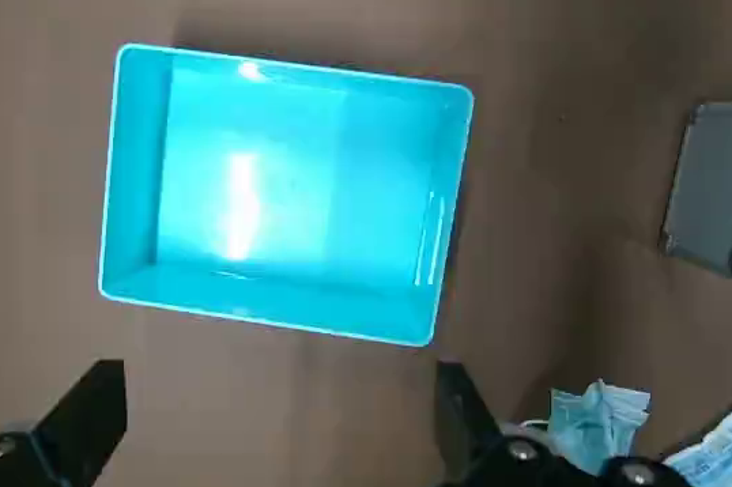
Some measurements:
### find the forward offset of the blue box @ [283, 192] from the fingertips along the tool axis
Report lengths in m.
~0.431m

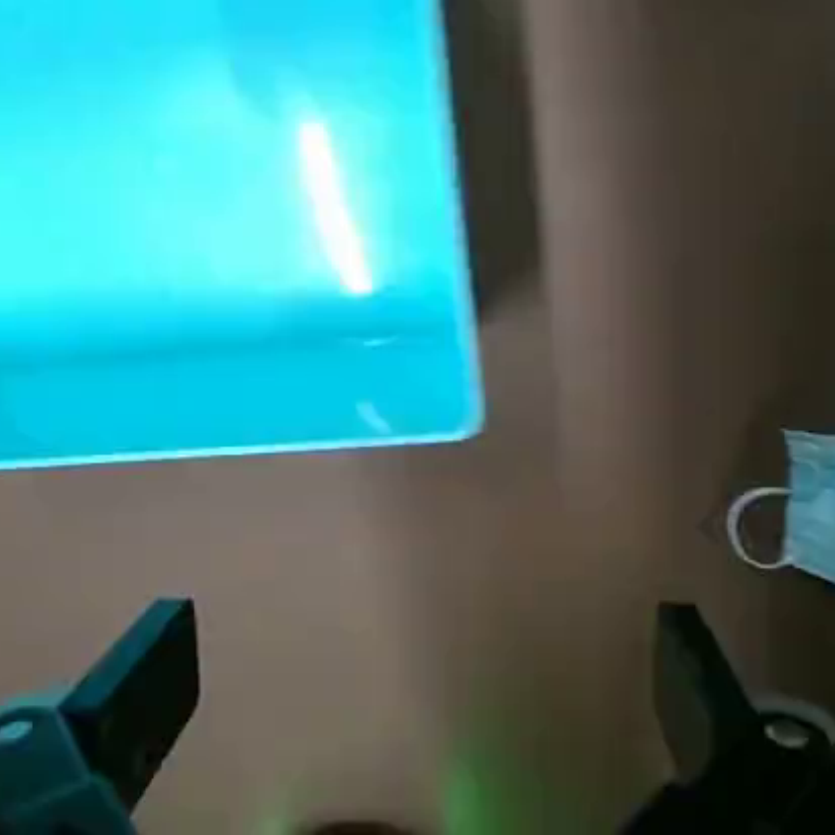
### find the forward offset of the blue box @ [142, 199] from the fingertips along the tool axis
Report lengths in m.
~0.270m

